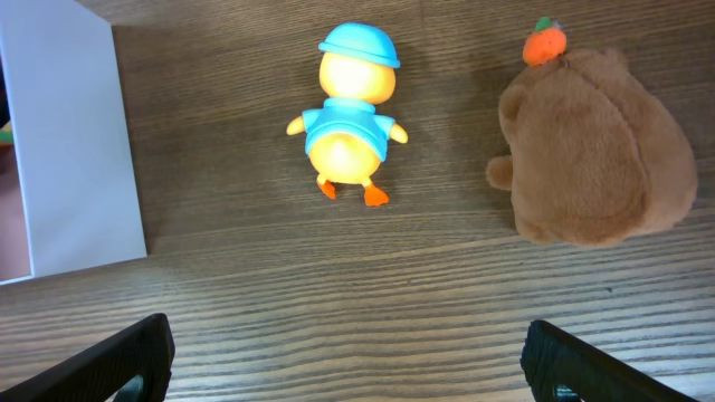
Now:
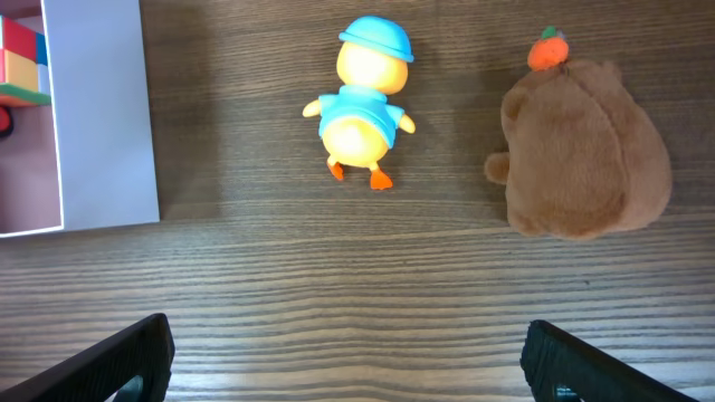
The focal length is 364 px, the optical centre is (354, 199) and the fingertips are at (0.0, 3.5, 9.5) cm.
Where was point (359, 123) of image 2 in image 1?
[346, 137]
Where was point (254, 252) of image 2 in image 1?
[248, 282]
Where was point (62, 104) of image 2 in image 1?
[26, 150]
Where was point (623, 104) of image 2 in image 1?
[634, 94]
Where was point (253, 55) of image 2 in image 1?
[232, 74]
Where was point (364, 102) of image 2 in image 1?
[350, 114]
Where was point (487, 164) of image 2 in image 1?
[489, 170]
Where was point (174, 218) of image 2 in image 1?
[162, 251]
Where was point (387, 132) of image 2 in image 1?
[377, 144]
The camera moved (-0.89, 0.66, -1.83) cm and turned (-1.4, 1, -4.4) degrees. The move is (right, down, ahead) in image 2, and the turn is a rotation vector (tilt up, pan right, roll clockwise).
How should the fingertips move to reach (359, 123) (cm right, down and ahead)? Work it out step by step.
Same point in image 1: (346, 137)
Lens distortion: small
Without the rotation = (346, 137) rotated by (1.4, -1, 4.4) degrees = (345, 127)
Parallax in x = 345 - 359 = -14 px
Pixels from centre = 345 - 354 = -9 px
Depth = (focal length * move right - pixels from centre * move ahead) / parallax = (364 * (-0.89) - (-9) * (-1.83)) / (-14) = (-323.96 - 16.47) / (-14) = -340.43 / (-14) = 24.3 cm
Right of the camera = (x - centre x) * depth / focal length = (359 - 354) * 24.3 / 364 = 0.3 cm
Down from the camera = (y - centre y) * depth / focal length = (123 - 199) * 24.3 / 364 = -5.1 cm
Offset = (right, down, depth) - fingertips = (0.3, -5.1, 24.3) - (0.0, 3.5, 9.5) = (0.3, -8.6, 14.8) cm
Between the fingers? no
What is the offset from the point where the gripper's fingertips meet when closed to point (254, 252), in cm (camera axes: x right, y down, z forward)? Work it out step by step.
Same point in image 1: (248, 282)
Lens distortion: small
Without the rotation = (248, 282) rotated by (1.4, -1, 4.4) degrees = (236, 265)
Parallax in x = 236 - 254 = -18 px
Pixels from centre = 236 - 354 = -118 px
Depth = (focal length * move right - pixels from centre * move ahead) / parallax = (364 * (-0.89) - (-118) * (-1.83)) / (-18) = (-323.96 - 215.94) / (-18) = -539.9 / (-18) = 30.0 cm
Right of the camera = (x - centre x) * depth / focal length = (254 - 354) * 30.0 / 364 = -8.2 cm
Down from the camera = (y - centre y) * depth / focal length = (252 - 199) * 30.0 / 364 = 4.4 cm
Offset = (right, down, depth) - fingertips = (-8.2, 4.4, 30.0) - (0.0, 3.5, 9.5) = (-8.2, 0.9, 20.5) cm
Between the fingers? no
